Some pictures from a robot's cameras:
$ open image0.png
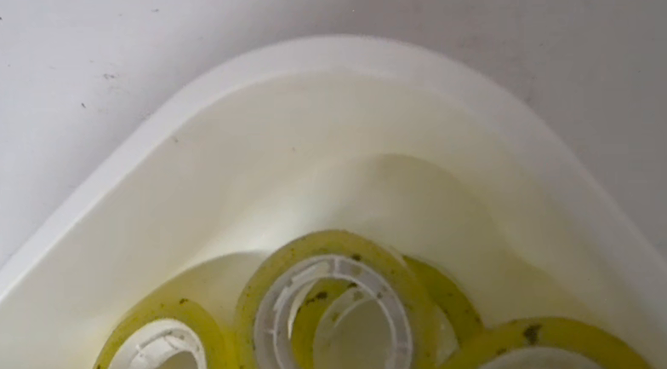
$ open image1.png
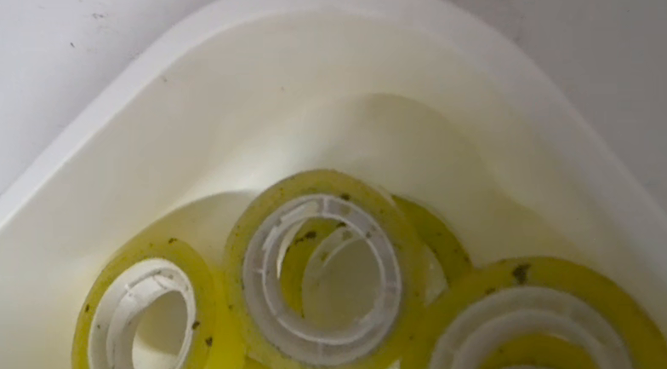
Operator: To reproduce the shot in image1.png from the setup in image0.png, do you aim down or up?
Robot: down
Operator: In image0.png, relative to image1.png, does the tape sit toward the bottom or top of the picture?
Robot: bottom
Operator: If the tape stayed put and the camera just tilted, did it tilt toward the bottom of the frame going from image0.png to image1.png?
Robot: yes
